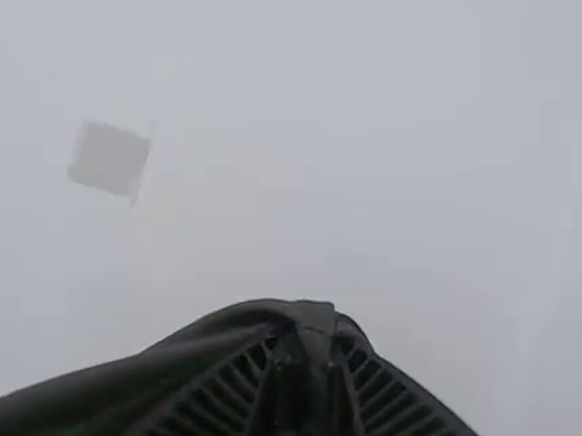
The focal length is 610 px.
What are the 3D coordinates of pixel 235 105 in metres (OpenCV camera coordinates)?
(-0.048, -0.099, 0.549)

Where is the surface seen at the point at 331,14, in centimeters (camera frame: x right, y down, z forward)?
(3.5, -17.2, 51.8)

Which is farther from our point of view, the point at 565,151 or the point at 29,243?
the point at 29,243

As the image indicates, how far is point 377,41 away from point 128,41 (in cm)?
21.4

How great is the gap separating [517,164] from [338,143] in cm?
15.6

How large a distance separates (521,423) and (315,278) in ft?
0.76

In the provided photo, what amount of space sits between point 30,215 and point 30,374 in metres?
0.15

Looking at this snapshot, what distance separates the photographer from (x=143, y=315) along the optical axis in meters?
0.59

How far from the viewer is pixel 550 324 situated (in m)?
0.52

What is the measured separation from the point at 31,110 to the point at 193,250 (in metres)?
0.18

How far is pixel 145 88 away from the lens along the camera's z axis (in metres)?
0.56

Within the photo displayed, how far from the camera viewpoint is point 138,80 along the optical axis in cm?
55.5

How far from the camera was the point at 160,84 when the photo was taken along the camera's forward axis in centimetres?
55.4

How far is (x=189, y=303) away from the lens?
23.16 inches

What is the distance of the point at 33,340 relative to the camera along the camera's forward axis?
588 mm

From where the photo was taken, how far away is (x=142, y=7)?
0.54 meters

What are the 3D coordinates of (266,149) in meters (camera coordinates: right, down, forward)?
(-0.021, -0.061, 0.548)

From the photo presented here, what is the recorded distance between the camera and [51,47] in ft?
1.79

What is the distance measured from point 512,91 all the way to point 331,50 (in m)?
0.16
